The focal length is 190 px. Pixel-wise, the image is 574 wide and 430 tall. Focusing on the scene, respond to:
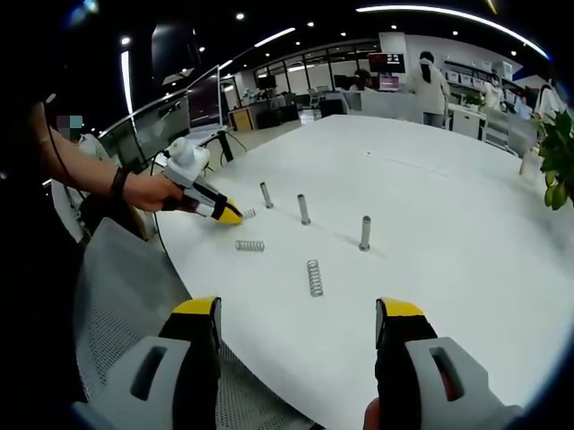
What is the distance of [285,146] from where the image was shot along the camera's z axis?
71.5cm

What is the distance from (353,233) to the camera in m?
0.298

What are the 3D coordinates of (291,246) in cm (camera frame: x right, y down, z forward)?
(-0.5, 4.5, 30.4)

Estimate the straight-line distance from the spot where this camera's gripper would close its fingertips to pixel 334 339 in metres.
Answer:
0.100

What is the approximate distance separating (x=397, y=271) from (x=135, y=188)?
17.20 inches

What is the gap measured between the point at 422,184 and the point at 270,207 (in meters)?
0.354

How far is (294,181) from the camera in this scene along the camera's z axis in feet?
1.545

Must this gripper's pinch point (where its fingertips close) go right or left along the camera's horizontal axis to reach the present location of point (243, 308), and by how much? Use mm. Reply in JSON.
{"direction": "left", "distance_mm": 73}

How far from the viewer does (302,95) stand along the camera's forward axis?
15.395 ft

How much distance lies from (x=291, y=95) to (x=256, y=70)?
162.6 centimetres

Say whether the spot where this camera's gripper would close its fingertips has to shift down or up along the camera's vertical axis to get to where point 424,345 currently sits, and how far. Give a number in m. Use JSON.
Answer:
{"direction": "up", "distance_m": 0.019}

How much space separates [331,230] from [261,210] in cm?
16.1

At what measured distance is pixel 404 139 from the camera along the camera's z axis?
604 mm

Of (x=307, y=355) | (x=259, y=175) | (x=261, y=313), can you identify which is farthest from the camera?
(x=259, y=175)

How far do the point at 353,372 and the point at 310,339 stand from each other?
6.4cm

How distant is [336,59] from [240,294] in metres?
6.317

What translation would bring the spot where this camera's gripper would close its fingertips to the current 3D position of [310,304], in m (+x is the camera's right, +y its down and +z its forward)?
(0.016, 0.045, 0.095)

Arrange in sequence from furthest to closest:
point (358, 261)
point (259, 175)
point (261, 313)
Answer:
point (259, 175) > point (358, 261) > point (261, 313)

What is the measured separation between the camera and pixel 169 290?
0.913ft

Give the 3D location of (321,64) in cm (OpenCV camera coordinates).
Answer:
(81.3, -465.4, 425.0)

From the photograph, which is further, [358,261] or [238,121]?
[238,121]

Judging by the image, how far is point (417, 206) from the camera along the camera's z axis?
313 millimetres

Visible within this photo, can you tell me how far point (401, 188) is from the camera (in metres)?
0.365

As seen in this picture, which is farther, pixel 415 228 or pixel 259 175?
pixel 259 175

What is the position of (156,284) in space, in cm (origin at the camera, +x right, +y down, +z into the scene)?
(-25.0, 11.8, 26.3)

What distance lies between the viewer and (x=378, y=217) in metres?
0.315

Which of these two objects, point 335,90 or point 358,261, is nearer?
point 358,261
